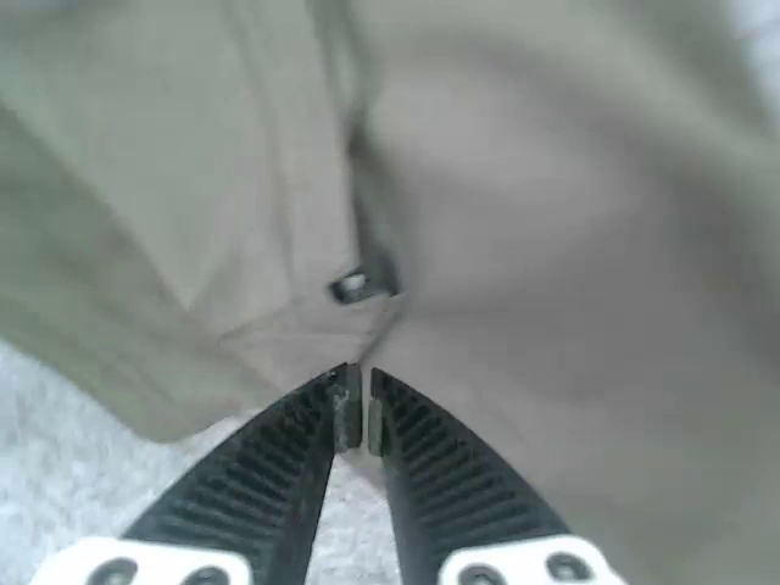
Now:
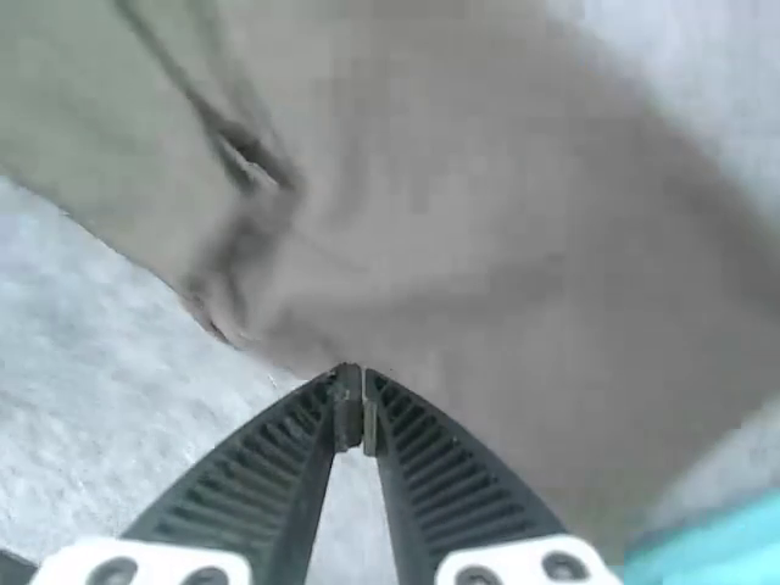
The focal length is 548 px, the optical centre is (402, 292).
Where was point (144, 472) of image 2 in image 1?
hidden
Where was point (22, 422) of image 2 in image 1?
[34, 452]
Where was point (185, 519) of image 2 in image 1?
on the gripper
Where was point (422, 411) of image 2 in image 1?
on the gripper
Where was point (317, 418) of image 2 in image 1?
on the gripper
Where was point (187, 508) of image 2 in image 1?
on the gripper
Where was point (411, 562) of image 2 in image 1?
on the gripper
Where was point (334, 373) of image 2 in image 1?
on the gripper
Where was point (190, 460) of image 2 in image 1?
hidden
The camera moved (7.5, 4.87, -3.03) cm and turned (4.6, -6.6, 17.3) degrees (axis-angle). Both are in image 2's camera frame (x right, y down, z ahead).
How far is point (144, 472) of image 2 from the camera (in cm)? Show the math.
Same point in image 1: hidden, so can't triangulate
Depth by eye ≈ 23.5 cm
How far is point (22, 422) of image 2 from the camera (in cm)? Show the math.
Same point in image 1: (34, 452)
Lens distortion: small
Without the rotation = (34, 452) rotated by (-4.6, 6.6, -17.3) degrees = (175, 580)
Parallax in y = 580 - 422 = 158 px
Pixels from centre = 580 - 292 = 288 px
Depth = (focal length * move down - pixels from centre * move ahead) / parallax = (548 * 4.87 - 288 * (-3.03)) / 158 = (2668.76 - (-872.64)) / 158 = 3541.4 / 158 = 22.4 cm
